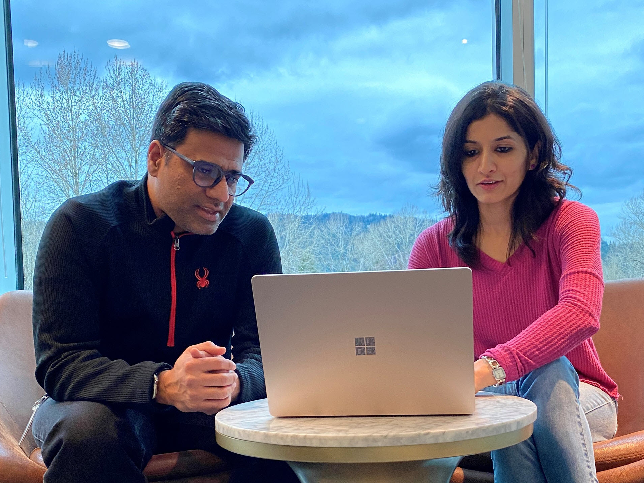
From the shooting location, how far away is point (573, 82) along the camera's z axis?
249 centimetres

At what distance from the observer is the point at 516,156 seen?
1707 mm

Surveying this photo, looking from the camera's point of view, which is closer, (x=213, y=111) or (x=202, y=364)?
(x=202, y=364)

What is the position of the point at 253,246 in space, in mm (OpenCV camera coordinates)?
(-190, 14, 1705)

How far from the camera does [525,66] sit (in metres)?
2.46

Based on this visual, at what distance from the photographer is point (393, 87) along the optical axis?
253cm

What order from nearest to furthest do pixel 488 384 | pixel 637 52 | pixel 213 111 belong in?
pixel 488 384 < pixel 213 111 < pixel 637 52

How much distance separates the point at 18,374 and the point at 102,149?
1.07 m

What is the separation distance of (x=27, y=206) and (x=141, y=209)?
127 centimetres

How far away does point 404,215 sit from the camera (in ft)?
8.28

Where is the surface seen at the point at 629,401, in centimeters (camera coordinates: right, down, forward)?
(89, 46, 178)

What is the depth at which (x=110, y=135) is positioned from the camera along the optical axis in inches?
101

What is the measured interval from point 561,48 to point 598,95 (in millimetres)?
240

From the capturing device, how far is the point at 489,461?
4.92 ft

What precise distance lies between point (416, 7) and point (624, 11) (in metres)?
0.82

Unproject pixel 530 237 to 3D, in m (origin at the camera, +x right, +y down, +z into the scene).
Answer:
(0.58, -0.01, 1.70)

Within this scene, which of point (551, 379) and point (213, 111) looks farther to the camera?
point (213, 111)

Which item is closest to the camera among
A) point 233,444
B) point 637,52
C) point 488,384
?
point 233,444

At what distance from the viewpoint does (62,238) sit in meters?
1.48

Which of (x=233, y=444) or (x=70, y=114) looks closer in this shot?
(x=233, y=444)

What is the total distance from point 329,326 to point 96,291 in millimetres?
741

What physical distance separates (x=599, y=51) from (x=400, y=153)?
0.89 meters

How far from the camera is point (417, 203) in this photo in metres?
2.52
